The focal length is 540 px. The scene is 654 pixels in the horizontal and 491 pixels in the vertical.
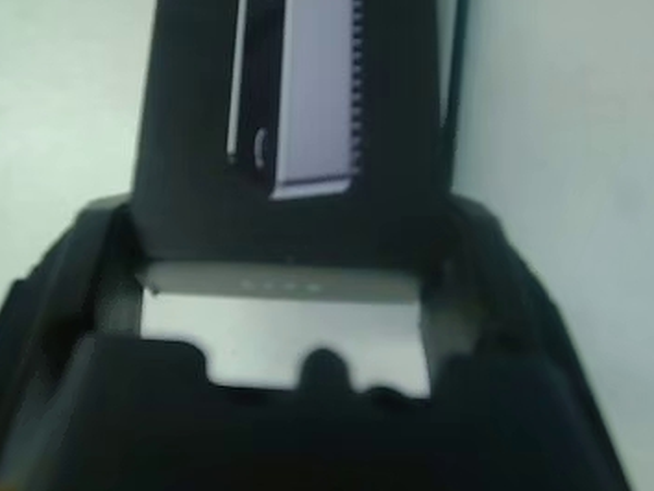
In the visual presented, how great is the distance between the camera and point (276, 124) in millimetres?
98

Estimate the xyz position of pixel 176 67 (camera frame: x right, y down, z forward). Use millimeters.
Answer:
(-28, -33, 100)

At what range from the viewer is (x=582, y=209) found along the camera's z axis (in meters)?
0.17

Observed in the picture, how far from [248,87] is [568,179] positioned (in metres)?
0.11

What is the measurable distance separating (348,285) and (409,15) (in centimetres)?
5.2

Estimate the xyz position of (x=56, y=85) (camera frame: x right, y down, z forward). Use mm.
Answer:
(-87, -51, 169)

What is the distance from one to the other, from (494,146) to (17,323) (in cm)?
14.3

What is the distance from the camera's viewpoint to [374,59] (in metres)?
0.10

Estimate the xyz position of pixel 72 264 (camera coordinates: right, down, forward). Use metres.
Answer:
(-0.038, 0.003, 0.079)

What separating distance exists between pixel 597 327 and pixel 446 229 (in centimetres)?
9.9

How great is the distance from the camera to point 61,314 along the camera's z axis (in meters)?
0.07

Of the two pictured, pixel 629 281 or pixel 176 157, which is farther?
pixel 629 281

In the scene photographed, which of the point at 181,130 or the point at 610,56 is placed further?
the point at 610,56

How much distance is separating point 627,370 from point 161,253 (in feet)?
0.47

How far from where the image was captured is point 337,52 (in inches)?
3.99

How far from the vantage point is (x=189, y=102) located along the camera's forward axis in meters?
0.10

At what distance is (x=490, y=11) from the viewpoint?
0.17m

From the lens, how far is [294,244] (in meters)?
0.09

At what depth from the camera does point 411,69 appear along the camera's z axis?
0.10 m

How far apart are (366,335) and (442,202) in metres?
0.08

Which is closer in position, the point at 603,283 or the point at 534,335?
the point at 534,335
